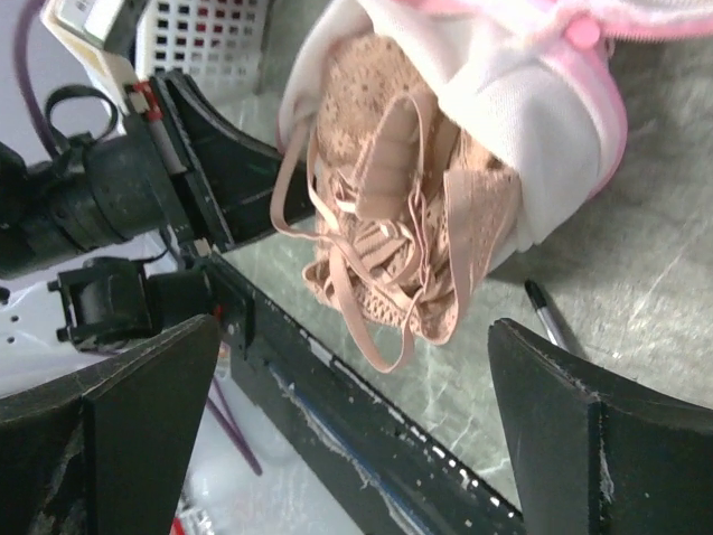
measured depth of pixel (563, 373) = 9.2 cm
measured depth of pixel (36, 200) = 25.4 cm
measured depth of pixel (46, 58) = 62.6 cm
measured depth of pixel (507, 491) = 25.0 cm
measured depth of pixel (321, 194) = 26.2 cm
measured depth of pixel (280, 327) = 43.7 cm
